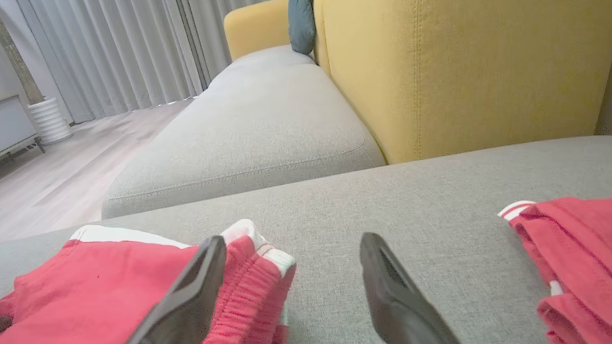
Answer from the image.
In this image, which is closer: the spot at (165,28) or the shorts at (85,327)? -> shorts at (85,327)
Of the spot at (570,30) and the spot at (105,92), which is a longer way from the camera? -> spot at (105,92)
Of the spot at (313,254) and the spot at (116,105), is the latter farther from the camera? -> Yes.
